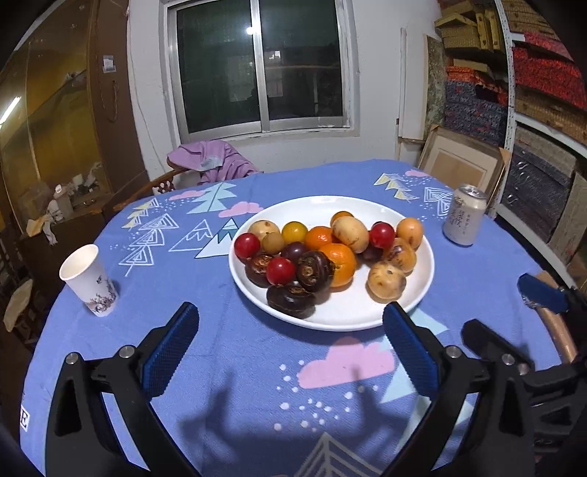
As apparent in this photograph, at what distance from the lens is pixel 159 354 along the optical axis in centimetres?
6.6

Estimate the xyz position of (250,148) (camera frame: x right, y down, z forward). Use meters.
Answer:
(-0.241, -0.570, 1.271)

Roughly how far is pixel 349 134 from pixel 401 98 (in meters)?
0.46

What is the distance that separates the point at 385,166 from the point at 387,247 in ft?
1.38

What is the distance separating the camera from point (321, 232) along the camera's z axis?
27.1cm

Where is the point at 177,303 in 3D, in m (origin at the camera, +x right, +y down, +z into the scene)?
(-0.140, 0.076, 0.250)

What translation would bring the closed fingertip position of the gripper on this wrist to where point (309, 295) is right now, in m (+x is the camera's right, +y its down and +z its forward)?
(0.019, 0.015, 0.077)

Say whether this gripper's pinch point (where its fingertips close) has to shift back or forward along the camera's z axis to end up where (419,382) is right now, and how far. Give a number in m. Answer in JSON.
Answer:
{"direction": "back", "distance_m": 0.067}

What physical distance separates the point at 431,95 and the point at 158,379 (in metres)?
1.78

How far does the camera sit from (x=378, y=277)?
0.713 ft

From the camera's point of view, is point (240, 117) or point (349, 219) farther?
point (240, 117)

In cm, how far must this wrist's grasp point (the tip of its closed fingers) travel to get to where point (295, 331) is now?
10.1

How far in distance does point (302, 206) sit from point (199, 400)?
31.4cm

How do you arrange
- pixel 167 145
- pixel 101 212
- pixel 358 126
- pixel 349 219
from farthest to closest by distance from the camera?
pixel 358 126, pixel 167 145, pixel 101 212, pixel 349 219

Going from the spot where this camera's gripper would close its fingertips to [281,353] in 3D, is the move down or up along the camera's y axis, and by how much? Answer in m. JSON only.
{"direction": "down", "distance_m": 0.071}

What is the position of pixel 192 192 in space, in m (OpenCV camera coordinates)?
(-0.242, -0.124, 0.515)

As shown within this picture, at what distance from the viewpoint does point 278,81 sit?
114.3cm

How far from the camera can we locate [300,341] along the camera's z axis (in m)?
0.21

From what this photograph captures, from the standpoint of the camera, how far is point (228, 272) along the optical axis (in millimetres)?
290

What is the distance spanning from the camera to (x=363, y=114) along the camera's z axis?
1.21 m

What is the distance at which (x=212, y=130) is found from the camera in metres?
1.27

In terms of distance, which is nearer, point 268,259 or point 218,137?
point 268,259

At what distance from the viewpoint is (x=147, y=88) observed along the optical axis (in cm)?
90.2

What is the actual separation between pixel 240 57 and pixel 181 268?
1382mm

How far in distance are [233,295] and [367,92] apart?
4.670 ft

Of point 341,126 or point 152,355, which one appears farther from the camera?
point 341,126

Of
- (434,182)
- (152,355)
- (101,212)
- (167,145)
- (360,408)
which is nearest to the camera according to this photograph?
(152,355)
